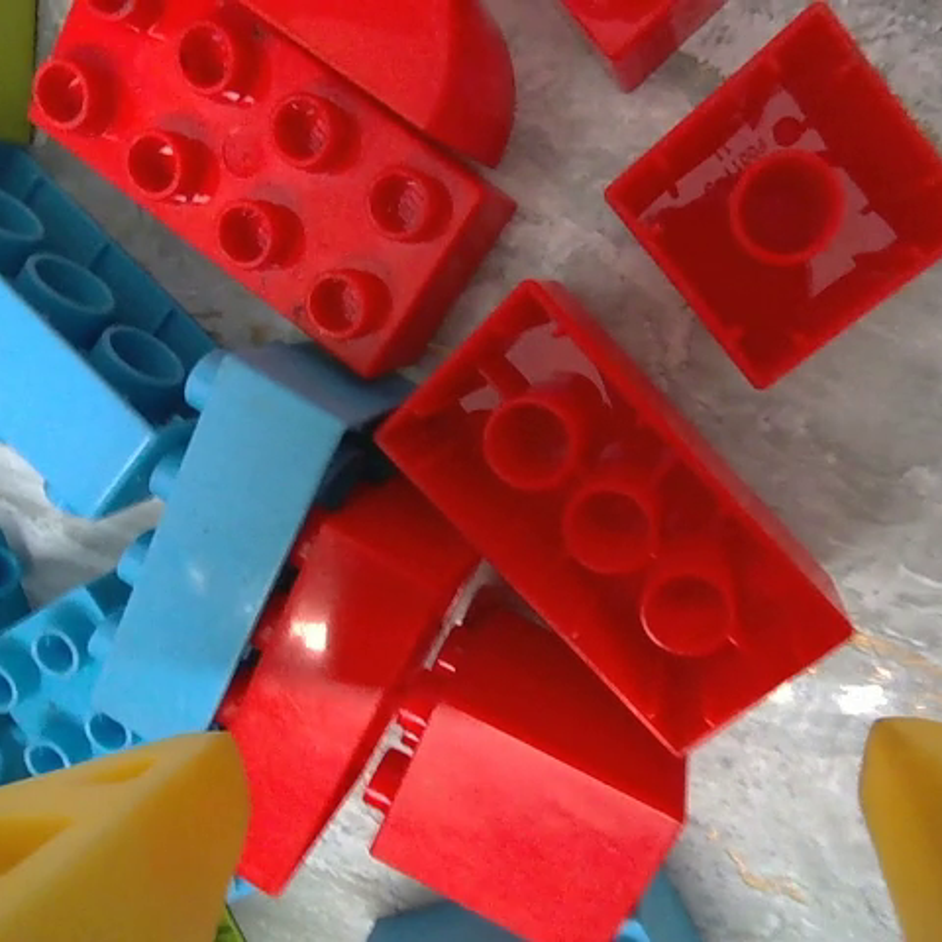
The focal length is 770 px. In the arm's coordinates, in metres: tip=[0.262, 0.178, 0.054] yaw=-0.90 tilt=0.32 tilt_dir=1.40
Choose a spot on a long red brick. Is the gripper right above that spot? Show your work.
Long red brick: at (611, 519)
Spot straight below the gripper: (592, 655)
Gap right in the image: about 0.004 m
Gap up in the image: about 0.025 m
Image right, in the arm's axes = (cos(yaw), sin(yaw)) = (cos(-0.90), sin(-0.90)) = (0.622, -0.783)
Image up, in the arm's axes = (-sin(yaw), cos(yaw)) = (0.783, 0.622)
Move = gap right * image right + gap up * image up = 0.004 * (0.622, -0.783) + 0.025 * (0.783, 0.622) = (0.022, 0.012) m
Target = tip + move = (0.262, 0.178) + (0.022, 0.012) = (0.284, 0.190) m
Length of the move = sqrt(0.022^2 + 0.012^2) = 0.025 m
Lined up (within 0.02 m)? 0.025 >= 0.02, so no
